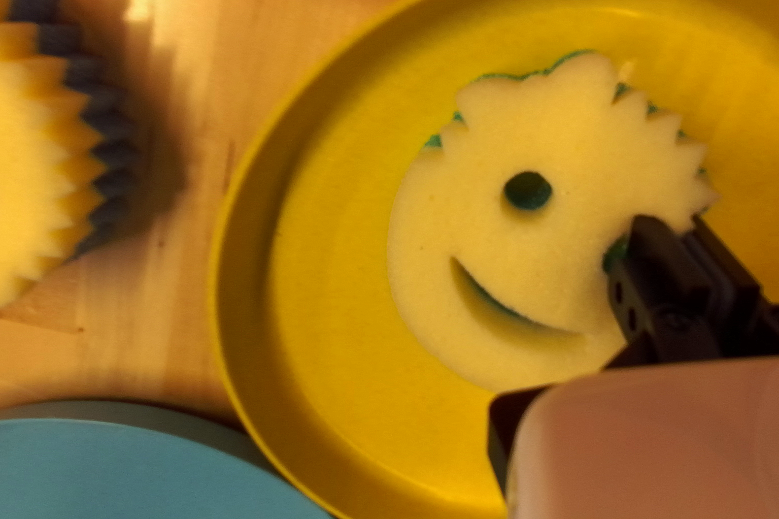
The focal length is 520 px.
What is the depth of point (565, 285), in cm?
15.7
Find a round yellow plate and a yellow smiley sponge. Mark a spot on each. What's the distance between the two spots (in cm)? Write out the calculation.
Round yellow plate: pixel (365, 420), depth ≈ 23.0 cm
Yellow smiley sponge: pixel (558, 157), depth ≈ 14.7 cm
Offset across the image ≈ 12.0 cm
Depth offset = 23.0 - 14.7 = 8.3 cm
Distance = √(offset across the image² + depth offset²) = √(12.0² + 8.3²) = 14.6 cm
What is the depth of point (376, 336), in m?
0.21
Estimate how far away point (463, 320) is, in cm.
16.6
